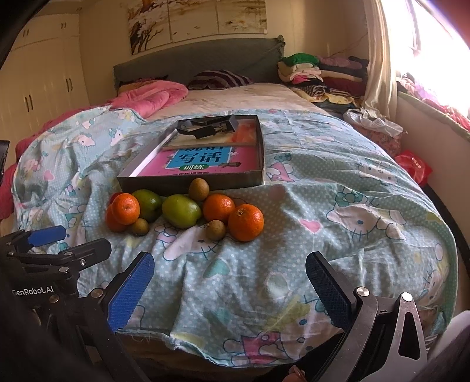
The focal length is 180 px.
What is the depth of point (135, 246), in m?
0.195
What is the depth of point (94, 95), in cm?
183.4
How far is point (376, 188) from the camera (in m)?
0.234
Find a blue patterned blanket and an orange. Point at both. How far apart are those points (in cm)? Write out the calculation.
Blue patterned blanket: at (227, 301), depth ≈ 14.6 cm
Orange: at (247, 219), depth ≈ 18.8 cm
Offset in the image plane ≈ 7.4 cm
Depth offset = 18.8 − 14.6 = 4.2 cm
Total distance = √(offset in the image plane² + depth offset²) = √(7.4² + 4.2²) = 8.5 cm
